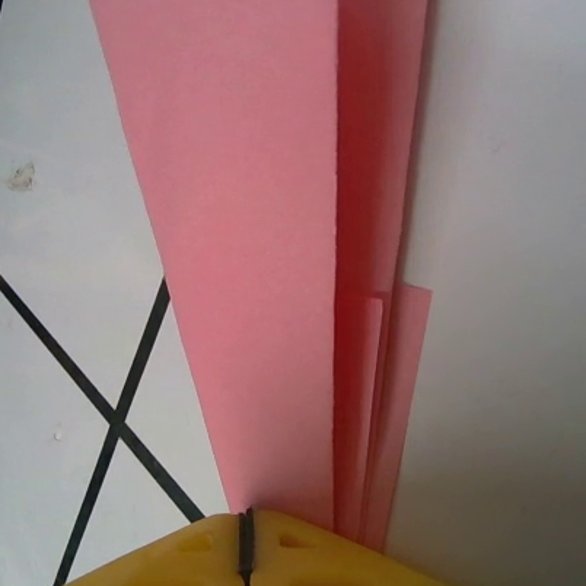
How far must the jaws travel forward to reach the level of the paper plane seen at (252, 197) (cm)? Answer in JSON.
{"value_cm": 2.1}
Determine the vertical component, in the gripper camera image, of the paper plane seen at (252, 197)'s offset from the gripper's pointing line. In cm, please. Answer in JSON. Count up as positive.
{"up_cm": 5.1}
